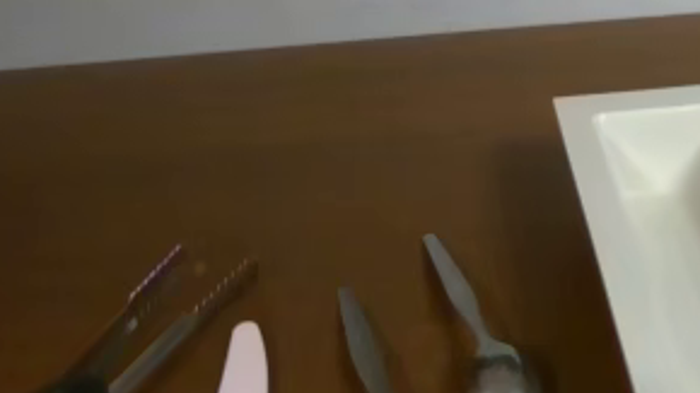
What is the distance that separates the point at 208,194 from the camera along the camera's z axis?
472mm

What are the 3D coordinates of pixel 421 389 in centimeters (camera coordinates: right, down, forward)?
(3.0, 7.7, 32.2)

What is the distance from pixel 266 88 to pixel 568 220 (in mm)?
266

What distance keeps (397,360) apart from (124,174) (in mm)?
242

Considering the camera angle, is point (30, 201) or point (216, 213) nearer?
point (216, 213)

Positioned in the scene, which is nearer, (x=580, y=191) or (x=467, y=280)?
(x=580, y=191)

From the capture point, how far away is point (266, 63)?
0.61 metres

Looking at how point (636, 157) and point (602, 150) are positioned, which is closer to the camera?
point (602, 150)

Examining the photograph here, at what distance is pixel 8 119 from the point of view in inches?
23.54

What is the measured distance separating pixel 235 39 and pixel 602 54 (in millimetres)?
285

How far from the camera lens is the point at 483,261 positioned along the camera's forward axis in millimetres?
379

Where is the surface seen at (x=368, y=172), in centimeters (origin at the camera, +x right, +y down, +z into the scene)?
(1.2, -1.4, 46.3)

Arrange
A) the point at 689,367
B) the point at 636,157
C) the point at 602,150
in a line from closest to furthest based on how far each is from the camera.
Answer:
the point at 689,367
the point at 602,150
the point at 636,157

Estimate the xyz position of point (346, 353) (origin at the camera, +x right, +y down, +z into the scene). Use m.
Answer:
(0.000, 0.067, 0.348)

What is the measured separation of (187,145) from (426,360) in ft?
0.82

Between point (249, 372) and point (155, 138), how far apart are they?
9.33 inches

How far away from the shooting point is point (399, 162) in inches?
18.28

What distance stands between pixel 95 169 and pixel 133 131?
47 millimetres

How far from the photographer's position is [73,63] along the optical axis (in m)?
0.66

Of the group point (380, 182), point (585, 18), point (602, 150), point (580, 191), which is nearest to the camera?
point (580, 191)

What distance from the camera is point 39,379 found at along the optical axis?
0.37 meters

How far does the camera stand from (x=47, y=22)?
0.64 m

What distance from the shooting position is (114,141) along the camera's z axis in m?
0.54
